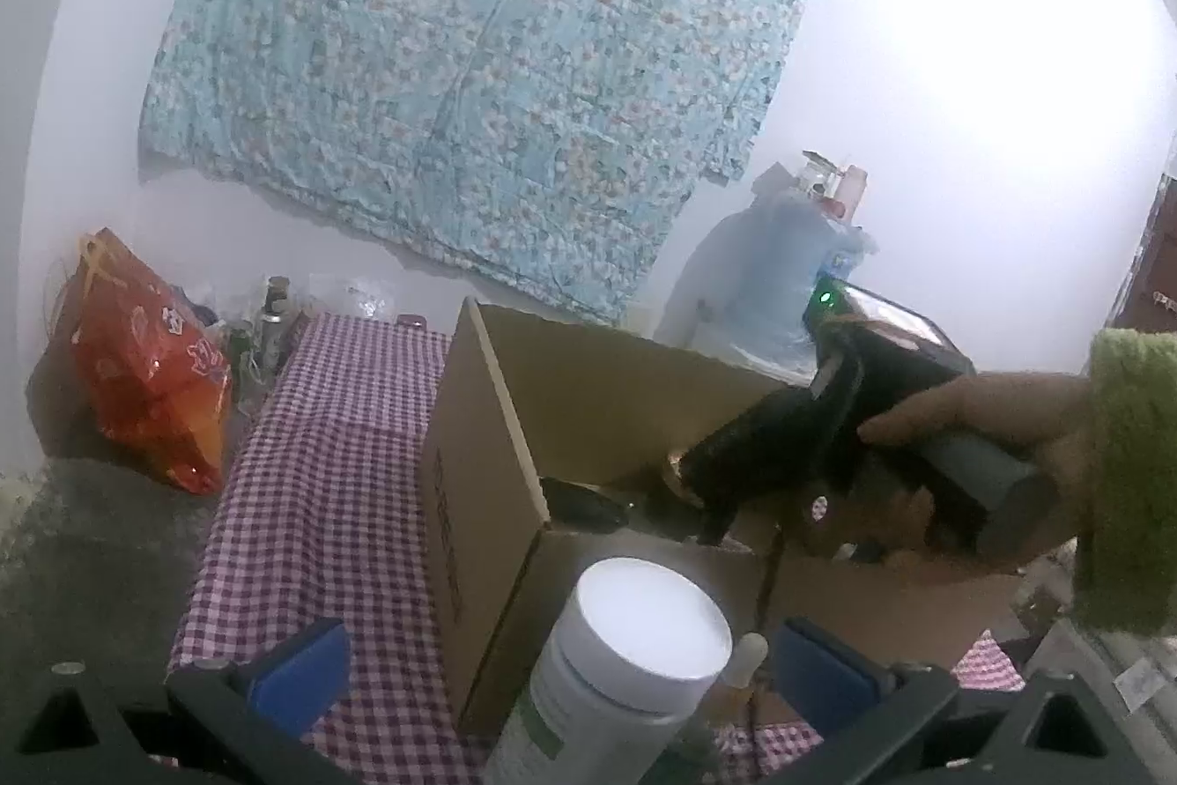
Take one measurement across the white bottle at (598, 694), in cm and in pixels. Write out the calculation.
Physical size ≈ 4.5 cm
Edge pixels: (537, 663), (674, 734)
Size in pixels = √((674 − 537)² + (734 − 663)²) = 154 px
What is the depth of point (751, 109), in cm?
141.6
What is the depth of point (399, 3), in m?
1.07
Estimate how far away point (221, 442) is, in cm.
102.5
